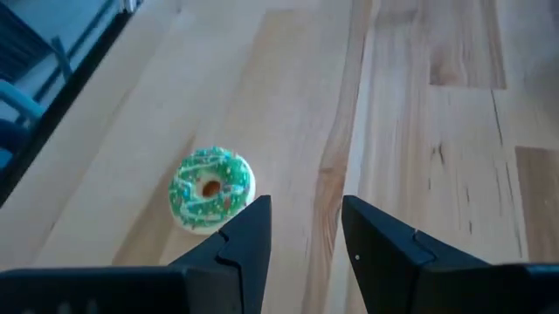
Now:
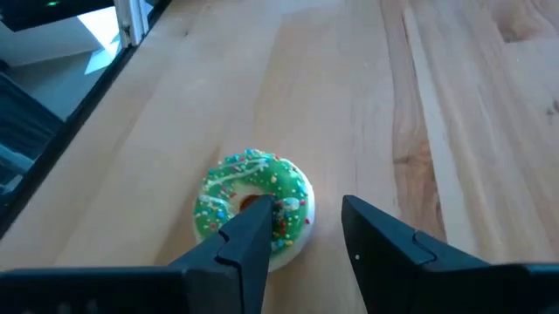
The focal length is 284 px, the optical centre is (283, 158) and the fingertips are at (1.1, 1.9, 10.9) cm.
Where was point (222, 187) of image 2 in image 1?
[191, 173]
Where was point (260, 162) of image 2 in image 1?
[221, 158]
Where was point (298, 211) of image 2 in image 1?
[240, 196]
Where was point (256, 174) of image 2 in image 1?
[217, 166]
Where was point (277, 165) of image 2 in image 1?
[233, 161]
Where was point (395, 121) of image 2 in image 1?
[329, 137]
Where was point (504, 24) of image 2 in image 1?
[435, 66]
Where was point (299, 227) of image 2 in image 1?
[238, 206]
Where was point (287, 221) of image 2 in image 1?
[231, 202]
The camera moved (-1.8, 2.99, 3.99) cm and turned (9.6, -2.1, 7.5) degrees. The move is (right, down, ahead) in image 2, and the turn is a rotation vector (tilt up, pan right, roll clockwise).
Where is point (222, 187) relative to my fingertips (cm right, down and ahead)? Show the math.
Same point in image 1: (191, 173)
Lens distortion: small
Without the rotation = (191, 173) rotated by (-9.6, 2.1, -7.5) degrees = (206, 233)
Shift in y = 233 - 187 = 46 px
Pixels from centre = 233 - 158 = 75 px
Depth = (focal length * move down - pixels from centre * move ahead) / shift = (284 * 2.99 - 75 * 3.99) / 46 = (849.16 - 299.25) / 46 = 549.91 / 46 = 12.0 cm
Right of the camera = (x - centre x) * depth / focal length = (222 - 283) * 12.0 / 284 = -2.6 cm
Down from the camera = (y - centre y) * depth / focal length = (187 - 158) * 12.0 / 284 = 1.2 cm
From the fingertips = (right, down, depth) - fingertips = (-2.6, 1.2, 12.0) - (1.1, 1.9, 10.9) = (-3.7, -0.7, 1.1) cm
Between the fingers? maybe
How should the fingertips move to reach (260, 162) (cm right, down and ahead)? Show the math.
Same point in image 1: (221, 158)
Lens distortion: small
Without the rotation = (221, 158) rotated by (-9.6, 2.1, -7.5) degrees = (235, 213)
Shift in y = 213 - 162 = 51 px
Pixels from centre = 213 - 158 = 55 px
Depth = (focal length * move down - pixels from centre * move ahead) / shift = (284 * 2.99 - 55 * 3.99) / 51 = (849.16 - 219.45) / 51 = 629.71 / 51 = 12.3 cm
Right of the camera = (x - centre x) * depth / focal length = (260 - 283) * 12.3 / 284 = -1.0 cm
Down from the camera = (y - centre y) * depth / focal length = (162 - 158) * 12.3 / 284 = 0.2 cm
From the fingertips = (right, down, depth) - fingertips = (-1.0, 0.2, 12.3) - (1.1, 1.9, 10.9) = (-2.1, -1.7, 1.4) cm
Between the fingers? no
